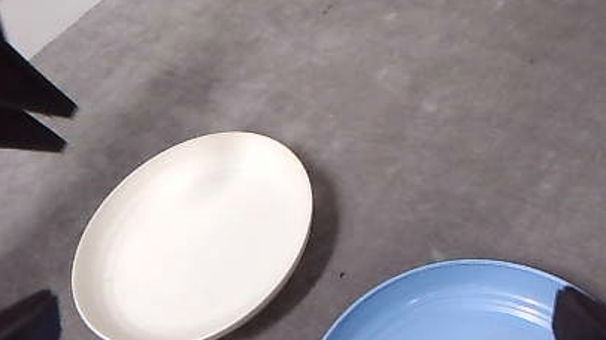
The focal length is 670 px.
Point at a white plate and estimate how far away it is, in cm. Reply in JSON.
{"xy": [199, 236], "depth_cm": 53.5}
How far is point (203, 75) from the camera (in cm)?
68.5
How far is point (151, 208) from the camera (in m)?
0.571
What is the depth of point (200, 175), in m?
0.576
